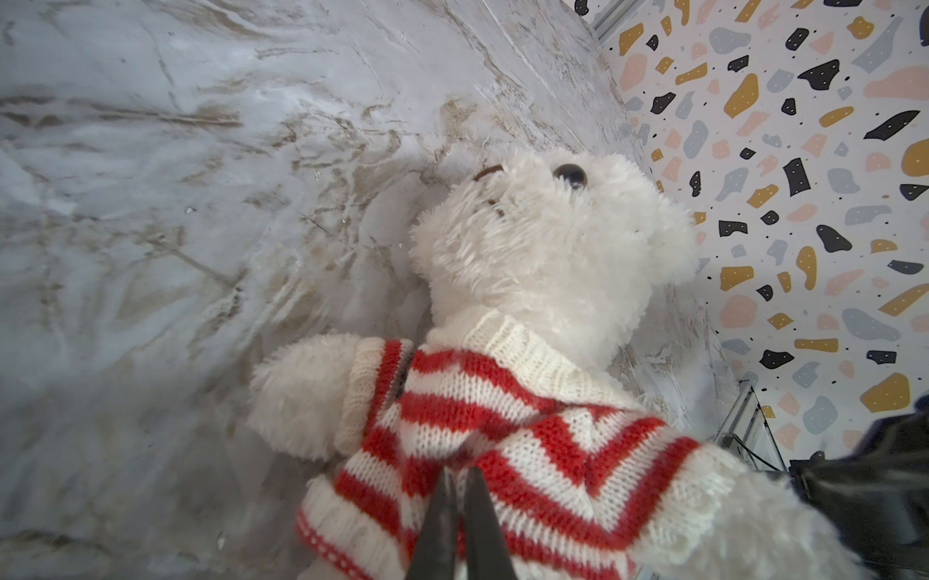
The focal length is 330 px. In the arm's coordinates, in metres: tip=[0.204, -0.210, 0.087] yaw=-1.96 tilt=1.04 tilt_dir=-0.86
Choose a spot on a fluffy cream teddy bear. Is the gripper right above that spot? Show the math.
Fluffy cream teddy bear: at (543, 252)
Spot straight below the gripper: (350, 482)
Gap right in the image ≈ 0.029 m
Gap up in the image ≈ 0.079 m
Image right, in the arm's axes = (cos(yaw), sin(yaw)) = (cos(-1.96), sin(-1.96)) = (-0.379, -0.925)
Image up, in the arm's axes = (-sin(yaw), cos(yaw)) = (0.925, -0.379)
Move = gap right × image right + gap up × image up = 0.029 × (-0.379, -0.925) + 0.079 × (0.925, -0.379) = (0.062, -0.057) m
New position = tip + move = (0.204, -0.210) + (0.062, -0.057) = (0.266, -0.267) m
Distance to move = √(0.062² + (-0.057)²) = 0.084 m
Lined up (within 0.02 m)? 0.084 ≥ 0.02, so no
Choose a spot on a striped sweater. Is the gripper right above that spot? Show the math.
Striped sweater: at (607, 490)
Spot straight below the gripper: (350, 482)
Gap right in the image ≈ 0.041 m
Gap up in the image ≈ 0.001 m
Image right, in the arm's axes = (cos(yaw), sin(yaw)) = (cos(-1.96), sin(-1.96)) = (-0.379, -0.925)
Image up, in the arm's axes = (-sin(yaw), cos(yaw)) = (0.925, -0.379)
Move = gap right × image right + gap up × image up = 0.041 × (-0.379, -0.925) + 0.001 × (0.925, -0.379) = (-0.015, -0.038) m
New position = tip + move = (0.204, -0.210) + (-0.015, -0.038) = (0.189, -0.248) m
Distance to move = √((-0.015)² + (-0.038)²) = 0.041 m
Lined up (within 0.02 m)? 0.041 ≥ 0.02, so no
